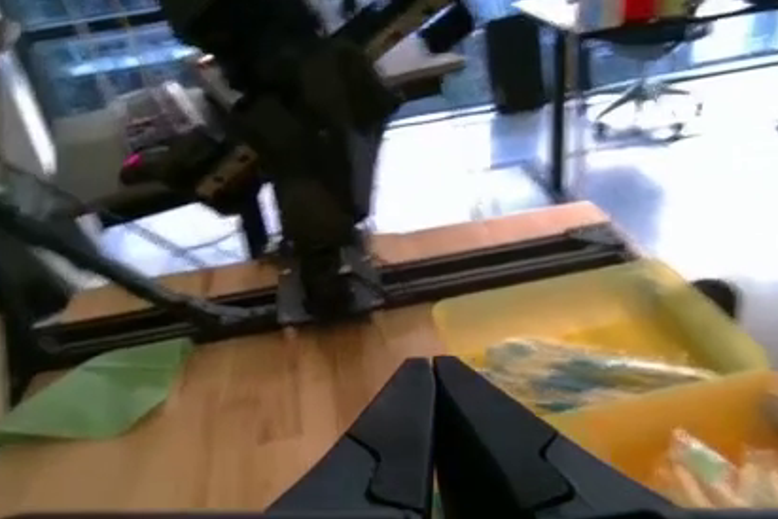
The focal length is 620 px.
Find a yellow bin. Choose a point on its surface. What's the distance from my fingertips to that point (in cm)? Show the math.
Where the fingertips would meet: pixel (441, 377), depth ≈ 10.9 cm
Yellow bin: pixel (627, 309), depth ≈ 67.4 cm
Ahead = object depth - fingertip depth = 67.4 - 10.9 = 56.5 cm
Right of the fingertips ≈ 26.0 cm
Down from the fingertips ≈ 2.3 cm
Straight-line distance = sqrt(ahead^2 + right^2 + down^2) = sqrt(56.5^2 + 26.0^2 + 2.3^2) = 62.2 cm
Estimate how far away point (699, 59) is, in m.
3.82
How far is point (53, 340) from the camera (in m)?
0.73
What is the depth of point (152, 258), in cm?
96.9
